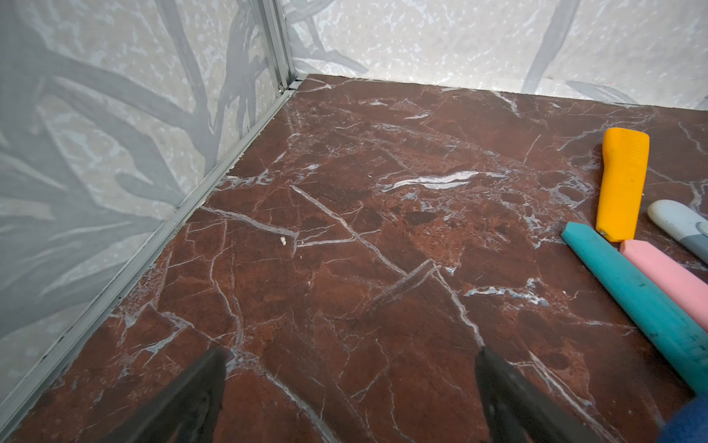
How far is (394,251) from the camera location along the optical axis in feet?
0.661

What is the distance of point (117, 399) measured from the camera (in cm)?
15.0

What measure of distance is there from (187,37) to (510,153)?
380 mm

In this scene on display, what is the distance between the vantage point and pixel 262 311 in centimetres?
17.8

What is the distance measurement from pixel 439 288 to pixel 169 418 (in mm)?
161

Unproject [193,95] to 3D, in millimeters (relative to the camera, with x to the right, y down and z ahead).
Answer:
(-195, -142, 302)

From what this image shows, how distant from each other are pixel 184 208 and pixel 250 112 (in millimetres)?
187

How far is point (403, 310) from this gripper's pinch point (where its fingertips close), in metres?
0.086

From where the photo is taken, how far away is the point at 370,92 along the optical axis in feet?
1.166

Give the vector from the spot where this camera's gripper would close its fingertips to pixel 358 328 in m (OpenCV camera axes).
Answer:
(0.004, 0.018, 0.072)

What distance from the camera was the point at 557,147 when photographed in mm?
267

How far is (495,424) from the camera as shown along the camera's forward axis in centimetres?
8.2

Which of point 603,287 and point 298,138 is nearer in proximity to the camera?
point 603,287

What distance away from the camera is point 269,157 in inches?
11.04

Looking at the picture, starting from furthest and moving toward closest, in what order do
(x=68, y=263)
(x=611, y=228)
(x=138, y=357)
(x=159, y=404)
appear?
(x=68, y=263)
(x=611, y=228)
(x=138, y=357)
(x=159, y=404)

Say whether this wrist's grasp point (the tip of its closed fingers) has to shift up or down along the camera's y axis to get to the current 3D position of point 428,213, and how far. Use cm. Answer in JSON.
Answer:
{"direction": "up", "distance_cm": 5.6}

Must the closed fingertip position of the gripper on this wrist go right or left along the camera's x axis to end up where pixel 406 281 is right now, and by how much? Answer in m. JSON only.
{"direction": "right", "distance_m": 0.040}

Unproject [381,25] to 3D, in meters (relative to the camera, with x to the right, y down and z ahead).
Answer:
(0.042, -0.264, 0.359)

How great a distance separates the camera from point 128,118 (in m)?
0.243

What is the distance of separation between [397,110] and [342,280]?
0.759 ft

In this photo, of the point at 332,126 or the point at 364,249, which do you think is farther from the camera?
the point at 332,126

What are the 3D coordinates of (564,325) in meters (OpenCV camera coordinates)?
(0.140, 0.065, 0.163)

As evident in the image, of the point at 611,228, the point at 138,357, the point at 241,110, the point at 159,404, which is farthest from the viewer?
the point at 241,110

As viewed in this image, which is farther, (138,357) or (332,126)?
(332,126)

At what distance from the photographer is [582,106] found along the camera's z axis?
310 mm

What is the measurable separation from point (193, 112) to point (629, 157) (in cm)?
46.9

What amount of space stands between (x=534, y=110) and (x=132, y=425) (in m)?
0.415
